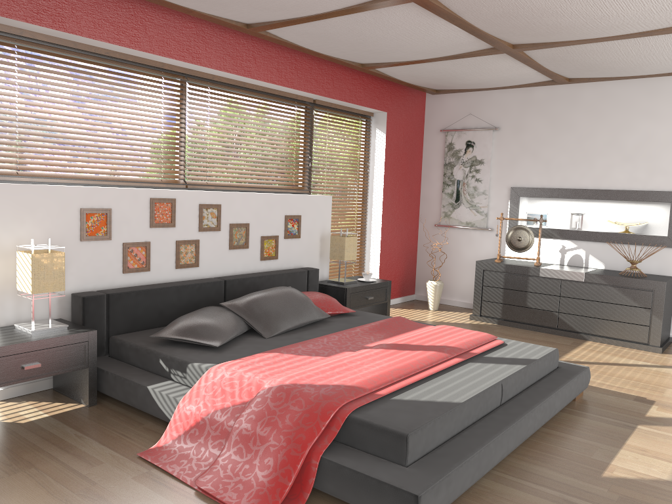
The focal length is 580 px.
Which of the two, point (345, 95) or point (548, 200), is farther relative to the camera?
point (548, 200)

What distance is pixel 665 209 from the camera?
5532mm

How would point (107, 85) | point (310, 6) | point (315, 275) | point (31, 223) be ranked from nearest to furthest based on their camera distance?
point (31, 223) → point (310, 6) → point (107, 85) → point (315, 275)

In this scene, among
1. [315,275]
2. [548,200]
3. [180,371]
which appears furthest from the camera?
[548,200]

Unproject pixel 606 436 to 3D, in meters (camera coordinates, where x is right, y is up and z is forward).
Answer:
(1.44, -0.98, 3.09)

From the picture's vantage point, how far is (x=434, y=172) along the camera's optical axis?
6.74 meters

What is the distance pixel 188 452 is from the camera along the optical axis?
8.50ft

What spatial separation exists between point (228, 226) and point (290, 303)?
2.97ft

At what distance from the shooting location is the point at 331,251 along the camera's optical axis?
17.2 ft

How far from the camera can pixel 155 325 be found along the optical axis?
379 cm

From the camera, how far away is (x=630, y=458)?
283cm

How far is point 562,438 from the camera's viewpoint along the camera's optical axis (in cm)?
304

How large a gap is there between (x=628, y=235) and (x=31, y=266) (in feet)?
16.4

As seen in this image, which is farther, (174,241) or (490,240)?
(490,240)

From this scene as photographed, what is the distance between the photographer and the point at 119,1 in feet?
12.1

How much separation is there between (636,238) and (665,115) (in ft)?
3.74

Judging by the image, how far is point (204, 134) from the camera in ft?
15.1

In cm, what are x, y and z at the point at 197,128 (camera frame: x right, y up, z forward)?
(-106, 94, 446)

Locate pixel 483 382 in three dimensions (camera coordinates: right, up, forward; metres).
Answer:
(0.74, -0.66, 2.91)

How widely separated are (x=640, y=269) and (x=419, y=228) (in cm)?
247

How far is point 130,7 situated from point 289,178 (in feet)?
6.85

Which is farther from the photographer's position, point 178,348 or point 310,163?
point 310,163

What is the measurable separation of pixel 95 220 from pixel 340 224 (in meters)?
2.86
